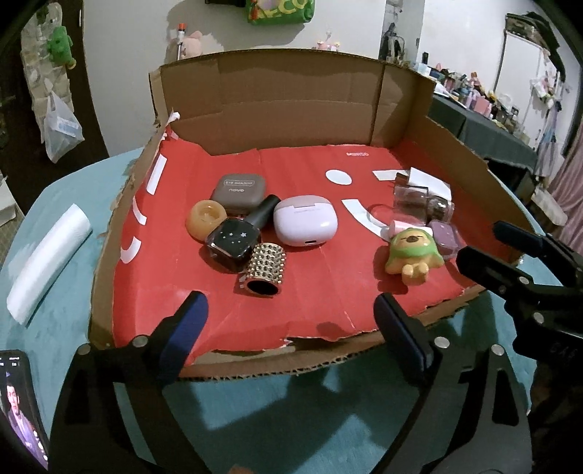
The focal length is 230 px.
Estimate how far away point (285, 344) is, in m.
0.12
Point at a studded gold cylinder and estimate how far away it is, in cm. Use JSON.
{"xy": [262, 279], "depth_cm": 14.0}
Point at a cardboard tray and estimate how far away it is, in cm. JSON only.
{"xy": [304, 97], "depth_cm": 24.9}
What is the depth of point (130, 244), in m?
0.13
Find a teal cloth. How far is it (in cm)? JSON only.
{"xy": [337, 418], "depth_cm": 10.2}
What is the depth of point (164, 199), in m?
0.18
